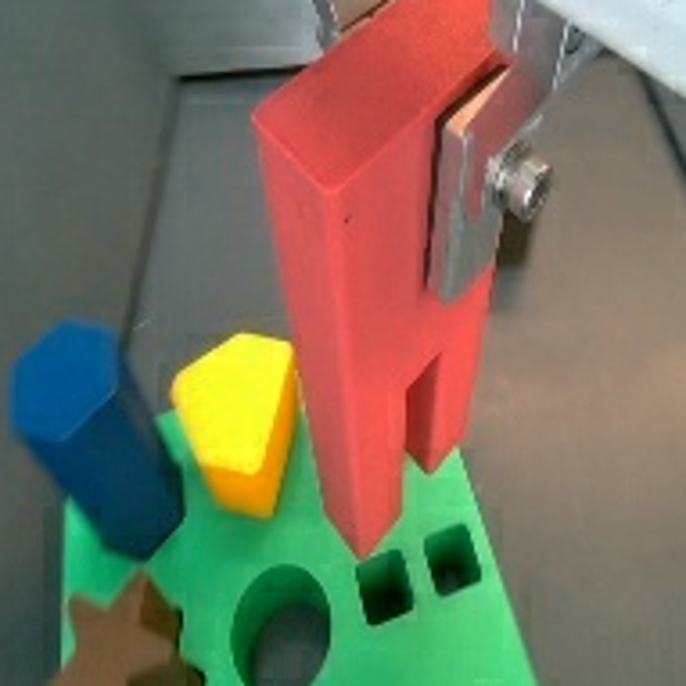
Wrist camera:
<question>Compare the depth of point (439, 677) and point (19, 310). Which is farther?</question>
<answer>Point (19, 310)</answer>
<question>For this image, determine the depth of point (192, 389). A rough figure will do.</question>
<answer>309 mm</answer>
<question>how far away is point (213, 332) from the camera in this shot
A rough figure will do.</question>
<answer>455 mm</answer>
<question>What's the z-distance of point (533, 587) from the camera? A rough figure will do.</question>
<answer>347 mm</answer>
<question>Which has the larger distance to the camera, point (267, 673) or point (497, 105)?</question>
<answer>Point (267, 673)</answer>
